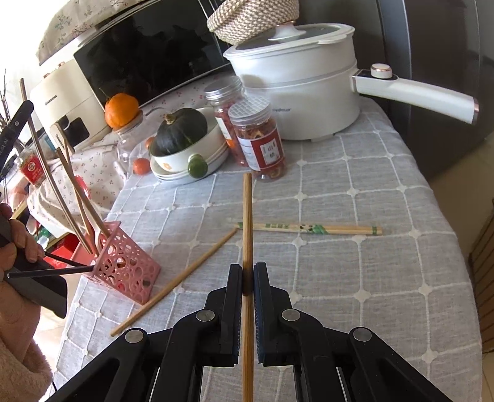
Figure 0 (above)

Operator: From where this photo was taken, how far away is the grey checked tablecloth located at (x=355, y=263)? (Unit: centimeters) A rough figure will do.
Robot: About 22 cm from the camera.
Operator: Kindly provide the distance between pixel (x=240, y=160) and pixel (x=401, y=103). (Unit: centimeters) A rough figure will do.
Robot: It's about 38 cm.
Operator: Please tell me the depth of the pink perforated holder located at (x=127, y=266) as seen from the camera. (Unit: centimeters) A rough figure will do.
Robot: I'd say 25 cm.
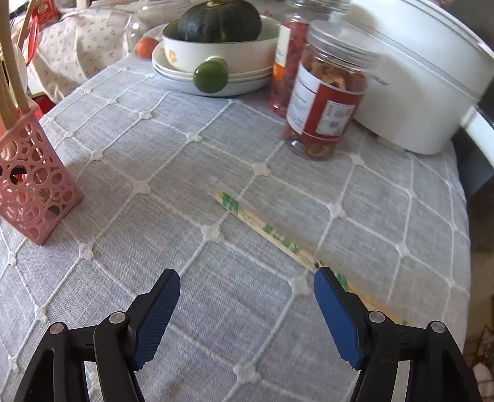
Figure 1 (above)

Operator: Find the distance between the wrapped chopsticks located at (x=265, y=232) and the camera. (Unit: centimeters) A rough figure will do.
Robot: The depth is 16 cm.
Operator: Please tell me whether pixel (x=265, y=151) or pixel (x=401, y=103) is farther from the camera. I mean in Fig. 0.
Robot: Pixel (x=401, y=103) is farther.
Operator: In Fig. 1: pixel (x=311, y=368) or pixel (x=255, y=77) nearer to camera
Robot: Pixel (x=311, y=368) is closest.
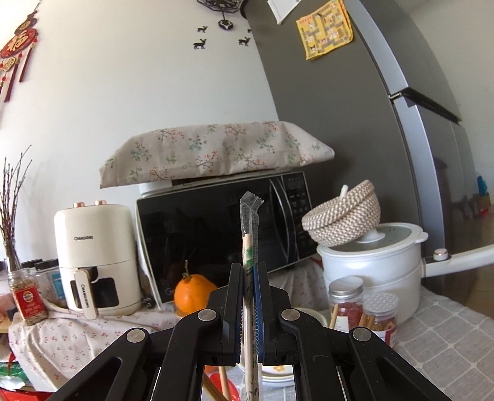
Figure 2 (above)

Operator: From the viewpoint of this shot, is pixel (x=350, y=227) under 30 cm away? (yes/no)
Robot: No.
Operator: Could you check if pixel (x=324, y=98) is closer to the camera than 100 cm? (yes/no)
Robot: Yes.
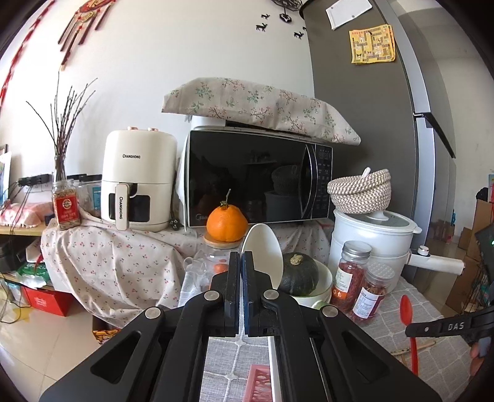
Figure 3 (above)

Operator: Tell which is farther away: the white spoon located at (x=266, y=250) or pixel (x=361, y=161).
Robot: That would be pixel (x=361, y=161).
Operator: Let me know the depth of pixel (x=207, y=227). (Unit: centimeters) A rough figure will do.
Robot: Roughly 37 cm from the viewpoint.
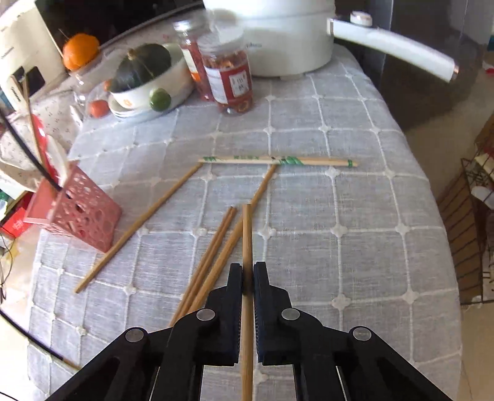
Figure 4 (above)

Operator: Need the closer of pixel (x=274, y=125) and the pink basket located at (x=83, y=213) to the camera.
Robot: The pink basket located at (x=83, y=213), it seems.
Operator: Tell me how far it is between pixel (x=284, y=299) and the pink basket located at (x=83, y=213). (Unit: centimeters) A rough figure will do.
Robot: approx 23 cm
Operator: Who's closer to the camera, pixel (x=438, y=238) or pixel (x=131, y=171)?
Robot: Pixel (x=438, y=238) is nearer the lens.
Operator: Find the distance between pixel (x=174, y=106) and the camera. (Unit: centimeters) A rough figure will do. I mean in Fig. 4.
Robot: I'd say 33 cm.
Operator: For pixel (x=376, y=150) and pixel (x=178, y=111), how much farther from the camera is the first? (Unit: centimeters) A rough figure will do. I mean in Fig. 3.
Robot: That's about 20 cm.
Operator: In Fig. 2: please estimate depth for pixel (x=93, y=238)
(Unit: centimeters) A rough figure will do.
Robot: Close to 45 cm.
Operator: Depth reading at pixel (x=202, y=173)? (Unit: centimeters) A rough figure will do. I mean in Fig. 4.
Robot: About 27 cm.
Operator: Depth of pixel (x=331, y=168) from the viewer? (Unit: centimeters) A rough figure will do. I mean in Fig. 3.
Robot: Maybe 58 cm.
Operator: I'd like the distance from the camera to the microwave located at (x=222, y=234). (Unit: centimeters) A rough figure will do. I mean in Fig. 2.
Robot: It's roughly 53 cm from the lens.
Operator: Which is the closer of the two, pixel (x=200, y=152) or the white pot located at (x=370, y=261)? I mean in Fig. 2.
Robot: The white pot located at (x=370, y=261), it seems.
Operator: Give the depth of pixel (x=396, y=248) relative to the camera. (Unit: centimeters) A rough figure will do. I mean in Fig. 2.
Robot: Looks like 32 cm.
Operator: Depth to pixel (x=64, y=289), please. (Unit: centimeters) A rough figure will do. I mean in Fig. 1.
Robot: 12 cm.
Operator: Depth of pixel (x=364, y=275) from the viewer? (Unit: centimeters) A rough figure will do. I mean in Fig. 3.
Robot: Roughly 28 cm from the viewpoint.
